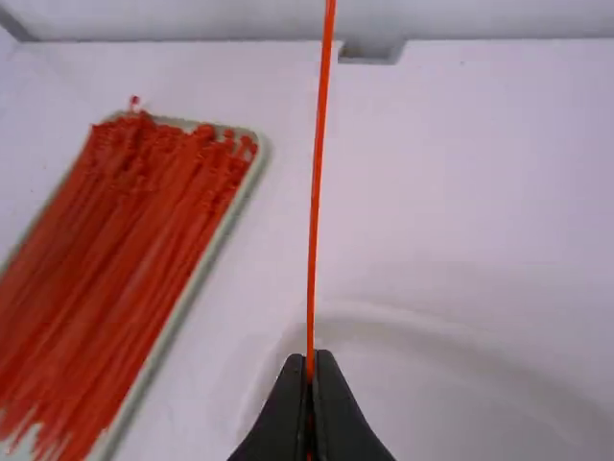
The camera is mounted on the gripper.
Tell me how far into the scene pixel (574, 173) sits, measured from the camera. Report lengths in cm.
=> Around 24.5 centimetres.
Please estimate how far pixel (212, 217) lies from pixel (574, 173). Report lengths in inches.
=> Around 10.7 inches.
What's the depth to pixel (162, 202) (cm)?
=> Around 36.0 centimetres.
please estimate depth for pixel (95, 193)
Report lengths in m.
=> Around 0.403 metres.
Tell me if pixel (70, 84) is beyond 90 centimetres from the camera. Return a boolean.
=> False
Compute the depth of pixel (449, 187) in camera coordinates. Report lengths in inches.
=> Around 10.7 inches.
